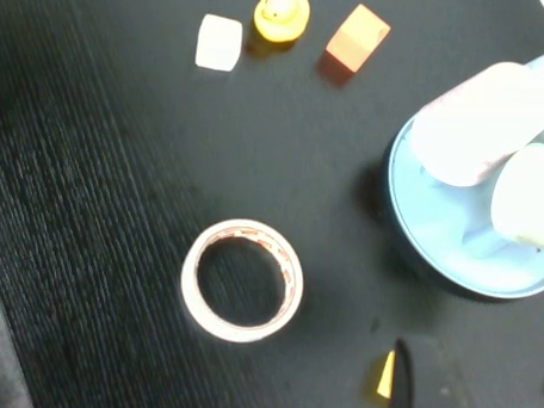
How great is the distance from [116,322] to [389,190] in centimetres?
26.2

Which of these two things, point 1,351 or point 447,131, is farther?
point 1,351

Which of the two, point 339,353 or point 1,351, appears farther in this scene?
point 1,351

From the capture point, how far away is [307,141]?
0.632 meters

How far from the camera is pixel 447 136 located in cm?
57.5

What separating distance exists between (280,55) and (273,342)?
26.2 centimetres

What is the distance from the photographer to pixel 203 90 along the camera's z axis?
0.615 meters

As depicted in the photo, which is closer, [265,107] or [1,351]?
[265,107]

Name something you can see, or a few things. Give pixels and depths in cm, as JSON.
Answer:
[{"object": "stand", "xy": [474, 257], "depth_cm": 64.1}]

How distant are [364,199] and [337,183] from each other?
0.028 m

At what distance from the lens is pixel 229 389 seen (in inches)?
21.00

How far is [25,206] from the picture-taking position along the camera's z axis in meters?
0.529

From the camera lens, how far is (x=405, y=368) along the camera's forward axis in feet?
0.341

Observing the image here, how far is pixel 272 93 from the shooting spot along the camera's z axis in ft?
2.092

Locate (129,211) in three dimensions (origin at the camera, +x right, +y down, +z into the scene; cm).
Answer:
(-11.1, 0.6, 55.4)

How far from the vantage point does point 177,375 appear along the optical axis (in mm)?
524

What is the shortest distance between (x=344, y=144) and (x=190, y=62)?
0.505ft

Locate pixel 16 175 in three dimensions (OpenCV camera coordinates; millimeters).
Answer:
(-193, -21, 534)
